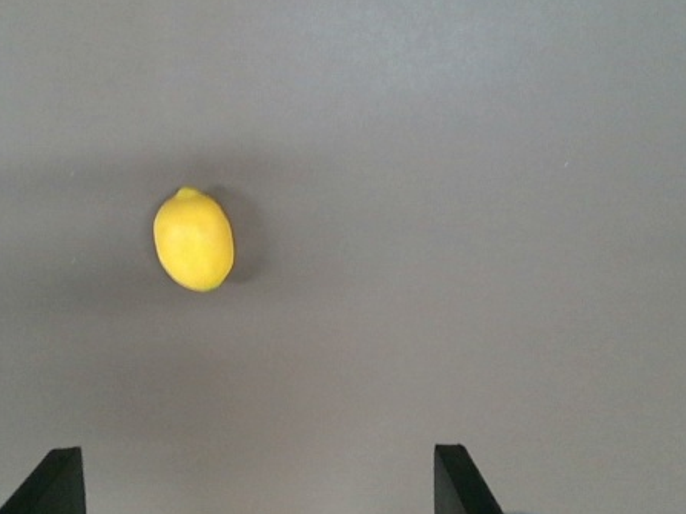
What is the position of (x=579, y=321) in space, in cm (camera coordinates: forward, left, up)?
(59.1, -22.6, -6.2)

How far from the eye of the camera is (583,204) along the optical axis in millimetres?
559

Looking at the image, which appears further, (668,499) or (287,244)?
(668,499)

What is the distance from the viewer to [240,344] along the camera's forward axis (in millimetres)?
576

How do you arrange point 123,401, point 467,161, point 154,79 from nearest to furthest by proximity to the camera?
1. point 154,79
2. point 467,161
3. point 123,401

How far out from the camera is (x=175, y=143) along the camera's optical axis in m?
0.520

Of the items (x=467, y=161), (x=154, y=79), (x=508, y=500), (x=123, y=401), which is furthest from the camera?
(x=508, y=500)

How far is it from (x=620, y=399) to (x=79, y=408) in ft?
1.786

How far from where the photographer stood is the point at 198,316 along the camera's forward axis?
22.28 inches

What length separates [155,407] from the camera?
588 mm

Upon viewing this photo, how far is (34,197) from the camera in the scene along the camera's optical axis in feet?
1.721

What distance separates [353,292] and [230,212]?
5.43 inches

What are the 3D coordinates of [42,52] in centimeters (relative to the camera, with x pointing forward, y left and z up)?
(49.1, 26.2, 17.8)

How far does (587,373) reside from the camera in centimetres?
60.7

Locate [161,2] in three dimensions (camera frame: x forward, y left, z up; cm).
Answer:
(48.7, 15.4, 21.7)

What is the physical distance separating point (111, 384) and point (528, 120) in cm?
46.9

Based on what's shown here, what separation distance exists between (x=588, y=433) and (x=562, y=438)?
2.7cm

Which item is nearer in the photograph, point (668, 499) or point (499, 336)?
point (499, 336)

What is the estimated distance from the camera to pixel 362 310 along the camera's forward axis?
1.885 ft

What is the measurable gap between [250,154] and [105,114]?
0.134 m

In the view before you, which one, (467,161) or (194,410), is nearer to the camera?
(467,161)

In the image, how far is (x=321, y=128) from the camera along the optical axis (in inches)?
20.68

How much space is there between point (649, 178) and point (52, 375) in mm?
598
